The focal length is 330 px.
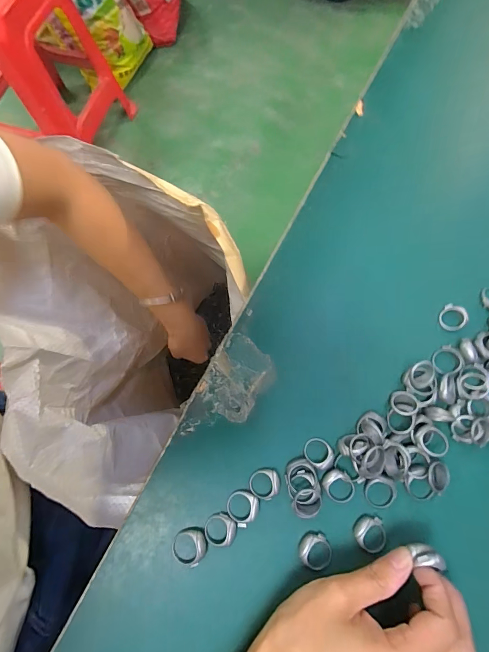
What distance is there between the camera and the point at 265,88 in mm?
1357

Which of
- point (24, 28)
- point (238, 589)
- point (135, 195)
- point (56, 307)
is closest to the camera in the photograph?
point (238, 589)

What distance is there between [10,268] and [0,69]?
0.89 m

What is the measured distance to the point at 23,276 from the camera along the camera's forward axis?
387 millimetres

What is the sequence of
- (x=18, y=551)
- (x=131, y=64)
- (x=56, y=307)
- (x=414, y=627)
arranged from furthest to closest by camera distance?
(x=131, y=64) → (x=56, y=307) → (x=18, y=551) → (x=414, y=627)

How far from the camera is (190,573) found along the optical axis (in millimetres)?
247

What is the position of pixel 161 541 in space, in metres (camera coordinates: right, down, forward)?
(-0.062, 0.160, 0.254)

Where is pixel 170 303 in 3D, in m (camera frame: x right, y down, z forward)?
(-0.092, -0.029, 0.419)

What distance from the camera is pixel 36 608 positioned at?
0.33m

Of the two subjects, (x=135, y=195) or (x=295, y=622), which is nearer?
(x=295, y=622)

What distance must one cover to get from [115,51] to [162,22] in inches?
12.74

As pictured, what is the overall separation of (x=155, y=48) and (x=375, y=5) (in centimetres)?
95.5

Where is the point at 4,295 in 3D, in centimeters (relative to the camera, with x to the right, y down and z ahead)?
(-26.3, -3.4, 37.0)

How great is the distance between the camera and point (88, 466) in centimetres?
37.0

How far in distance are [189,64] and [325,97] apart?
1.953ft

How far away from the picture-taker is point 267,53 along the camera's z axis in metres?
1.40

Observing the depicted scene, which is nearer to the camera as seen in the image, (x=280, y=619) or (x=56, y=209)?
(x=280, y=619)

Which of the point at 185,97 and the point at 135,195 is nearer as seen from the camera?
the point at 135,195

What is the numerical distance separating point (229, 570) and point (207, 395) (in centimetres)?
12.6

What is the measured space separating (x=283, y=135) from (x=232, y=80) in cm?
39.0

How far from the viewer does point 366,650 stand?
18.2 cm

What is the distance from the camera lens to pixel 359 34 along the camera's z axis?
4.394ft

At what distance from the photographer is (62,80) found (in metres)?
1.37
